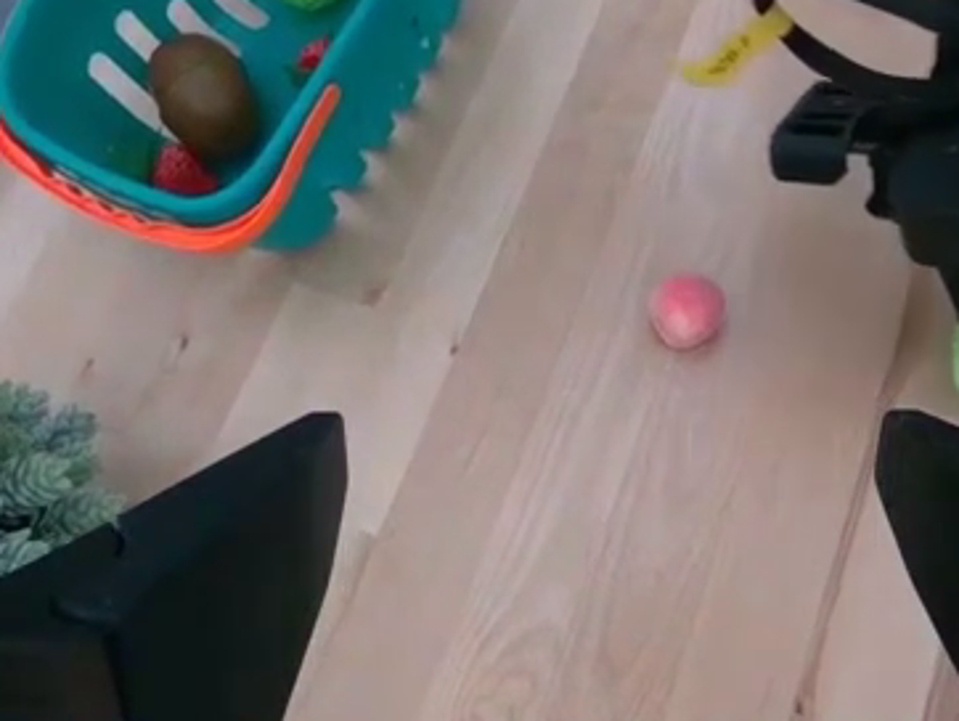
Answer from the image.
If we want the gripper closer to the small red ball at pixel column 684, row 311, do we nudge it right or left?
right
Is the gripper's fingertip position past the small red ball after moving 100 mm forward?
No
